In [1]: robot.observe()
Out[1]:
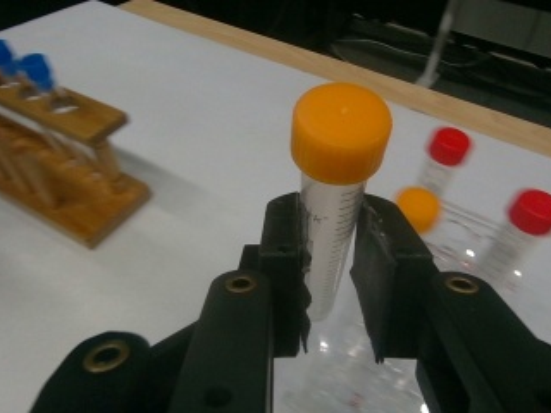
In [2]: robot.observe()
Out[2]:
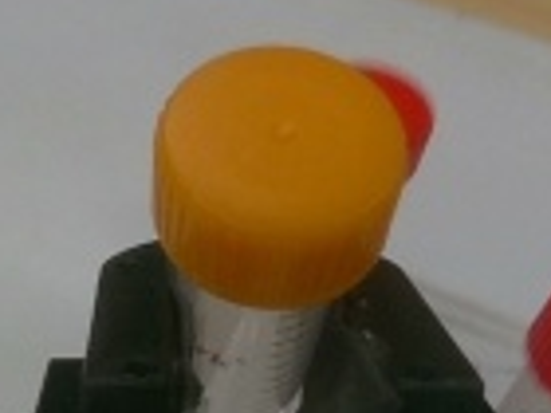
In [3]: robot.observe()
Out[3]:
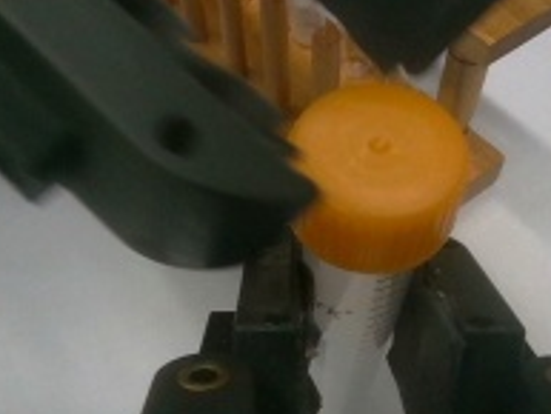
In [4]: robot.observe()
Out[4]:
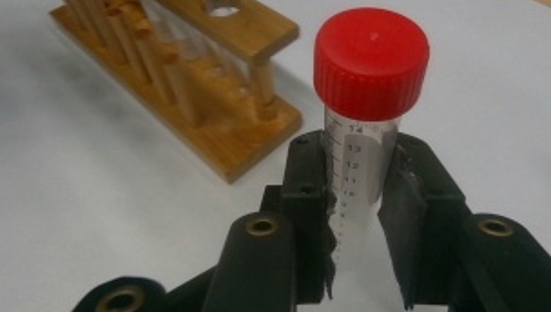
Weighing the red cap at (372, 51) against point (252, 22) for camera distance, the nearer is the red cap at (372, 51).
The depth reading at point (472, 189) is 9 inches.
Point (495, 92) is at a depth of 11 inches.
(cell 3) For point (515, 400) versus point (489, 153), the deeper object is point (489, 153).
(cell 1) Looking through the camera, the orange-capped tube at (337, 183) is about 3 inches away.
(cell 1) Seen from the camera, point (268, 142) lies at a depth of 15 inches.
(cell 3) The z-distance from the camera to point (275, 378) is 3 inches.
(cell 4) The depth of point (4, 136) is 12 inches.
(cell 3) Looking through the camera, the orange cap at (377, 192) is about 2 inches away.
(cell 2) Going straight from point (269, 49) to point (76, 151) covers 10 inches.
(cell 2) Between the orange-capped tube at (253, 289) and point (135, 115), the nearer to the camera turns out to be the orange-capped tube at (253, 289).
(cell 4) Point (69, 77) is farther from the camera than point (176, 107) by 2 inches.
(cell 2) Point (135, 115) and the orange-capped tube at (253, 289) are 11 inches apart.
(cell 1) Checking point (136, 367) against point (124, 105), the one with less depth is point (136, 367).
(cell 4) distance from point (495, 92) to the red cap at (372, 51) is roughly 11 inches
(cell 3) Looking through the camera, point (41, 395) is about 8 inches away.
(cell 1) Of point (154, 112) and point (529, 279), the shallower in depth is point (529, 279).
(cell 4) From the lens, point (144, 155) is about 11 inches away.
